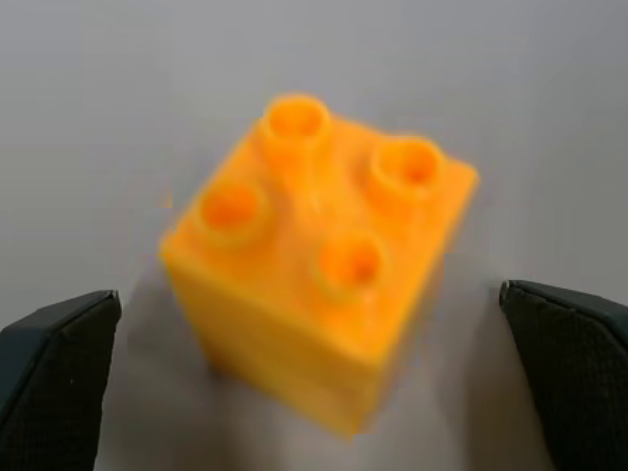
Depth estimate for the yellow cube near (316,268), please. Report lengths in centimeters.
7.0cm
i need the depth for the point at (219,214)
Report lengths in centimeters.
7.8cm
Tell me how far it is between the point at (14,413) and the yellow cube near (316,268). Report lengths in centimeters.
3.9cm
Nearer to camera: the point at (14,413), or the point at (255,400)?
the point at (14,413)
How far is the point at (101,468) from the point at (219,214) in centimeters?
4.5cm
